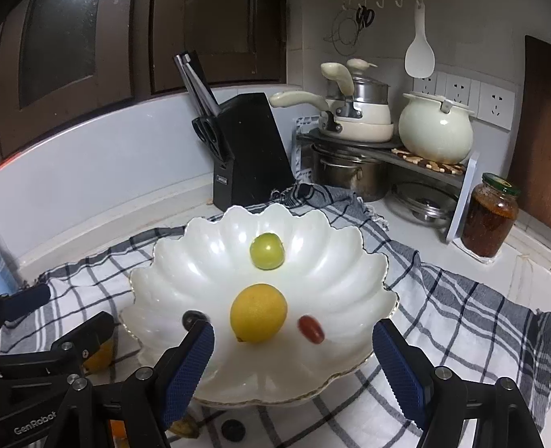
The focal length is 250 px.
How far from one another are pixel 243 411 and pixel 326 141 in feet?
1.636

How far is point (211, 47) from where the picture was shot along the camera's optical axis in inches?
18.51

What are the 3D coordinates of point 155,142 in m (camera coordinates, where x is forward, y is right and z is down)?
(0.444, -0.241, -0.169)

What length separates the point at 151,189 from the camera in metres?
0.479

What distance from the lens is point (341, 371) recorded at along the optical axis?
0.157 meters

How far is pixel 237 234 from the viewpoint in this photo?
36.0 cm

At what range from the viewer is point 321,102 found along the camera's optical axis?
435 millimetres

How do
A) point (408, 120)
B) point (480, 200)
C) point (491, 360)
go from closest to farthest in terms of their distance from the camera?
point (491, 360) < point (480, 200) < point (408, 120)

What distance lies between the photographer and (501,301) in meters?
0.239

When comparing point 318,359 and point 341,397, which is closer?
point 341,397

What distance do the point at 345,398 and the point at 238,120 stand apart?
429 mm

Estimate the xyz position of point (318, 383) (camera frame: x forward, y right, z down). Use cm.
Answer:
(16.4, 3.2, 12.4)

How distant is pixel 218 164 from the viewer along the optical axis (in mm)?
486

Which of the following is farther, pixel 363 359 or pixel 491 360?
pixel 491 360

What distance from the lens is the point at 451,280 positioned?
0.944 ft

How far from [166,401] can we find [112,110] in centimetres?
51.9

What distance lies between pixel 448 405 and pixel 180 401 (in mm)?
89

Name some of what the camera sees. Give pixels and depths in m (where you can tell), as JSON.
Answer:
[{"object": "black disc", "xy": [233, 430], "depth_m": 0.152}, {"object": "red grape", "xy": [312, 329], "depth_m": 0.241}, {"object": "lemon", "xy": [258, 313], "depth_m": 0.218}, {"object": "white scalloped bowl", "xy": [330, 276], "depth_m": 0.310}, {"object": "green round fruit", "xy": [266, 250], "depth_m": 0.318}, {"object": "dark grape", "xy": [190, 318]}]
